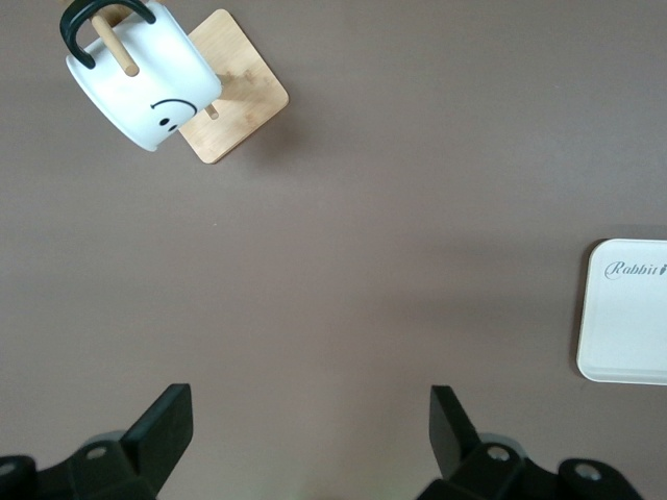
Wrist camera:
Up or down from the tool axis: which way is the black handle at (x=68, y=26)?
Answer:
up
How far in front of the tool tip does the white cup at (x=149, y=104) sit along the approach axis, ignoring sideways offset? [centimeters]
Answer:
17.4 cm
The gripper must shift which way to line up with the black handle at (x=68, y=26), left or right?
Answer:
left
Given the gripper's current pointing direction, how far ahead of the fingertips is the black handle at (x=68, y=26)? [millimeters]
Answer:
135 mm
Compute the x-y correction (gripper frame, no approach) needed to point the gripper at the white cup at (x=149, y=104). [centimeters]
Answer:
left 14.1 cm, up 16.8 cm
